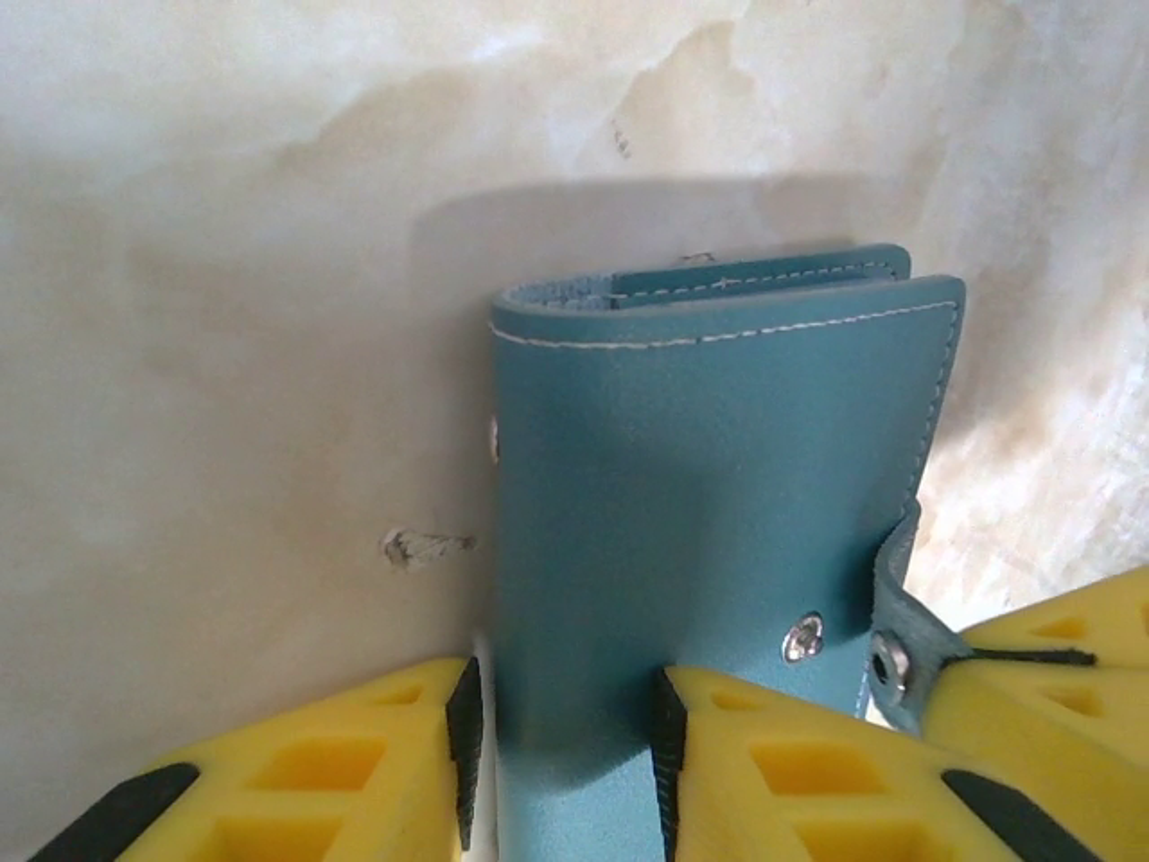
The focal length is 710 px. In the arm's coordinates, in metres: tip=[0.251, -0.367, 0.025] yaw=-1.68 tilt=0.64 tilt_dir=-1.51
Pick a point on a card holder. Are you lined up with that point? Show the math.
Card holder: pixel (719, 467)
Spot straight below the gripper: (568, 694)
Gap right in the image ≈ 0.015 m
Gap up in the image ≈ 0.032 m
Image right, in the arm's axes = (cos(yaw), sin(yaw)) = (cos(-1.68), sin(-1.68)) = (-0.109, -0.994)
Image up, in the arm's axes = (-sin(yaw), cos(yaw)) = (0.994, -0.109)
Move = gap right × image right + gap up × image up = 0.015 × (-0.109, -0.994) + 0.032 × (0.994, -0.109) = (0.030, -0.018) m
Target = tip + move = (0.251, -0.367) + (0.030, -0.018) = (0.281, -0.385) m
Distance to move = √(0.030² + (-0.018)²) = 0.035 m
Lined up (within 0.02 m)? 0.035 ≥ 0.02, so no
